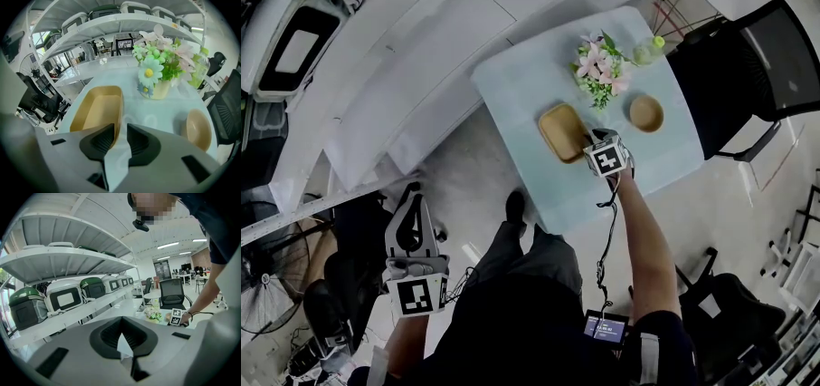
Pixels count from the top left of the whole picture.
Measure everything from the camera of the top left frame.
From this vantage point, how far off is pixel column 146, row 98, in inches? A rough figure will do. around 7 in
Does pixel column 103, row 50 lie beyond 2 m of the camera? yes
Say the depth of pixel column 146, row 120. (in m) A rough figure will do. around 0.14 m
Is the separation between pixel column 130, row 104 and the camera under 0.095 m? no
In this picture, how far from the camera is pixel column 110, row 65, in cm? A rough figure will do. around 50 cm
